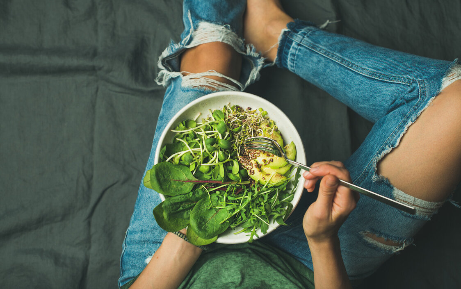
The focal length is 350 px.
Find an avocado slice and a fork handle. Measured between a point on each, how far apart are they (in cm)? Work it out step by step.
Avocado slice: at (259, 172), depth ≈ 42.3 cm
Fork handle: at (366, 192), depth ≈ 34.8 cm
Gap in the image plane ≈ 10.0 cm
Depth gap = 42.3 − 34.8 = 7.5 cm
Straight-line distance = √(gap in the image plane² + depth gap²) = √(10.0² + 7.5²) = 12.5 cm
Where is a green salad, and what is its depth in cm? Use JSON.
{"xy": [222, 177], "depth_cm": 41.9}
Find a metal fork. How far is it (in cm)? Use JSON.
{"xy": [279, 151], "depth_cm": 42.3}
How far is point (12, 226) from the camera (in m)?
0.62
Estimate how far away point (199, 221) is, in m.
0.41
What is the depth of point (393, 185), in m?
0.47
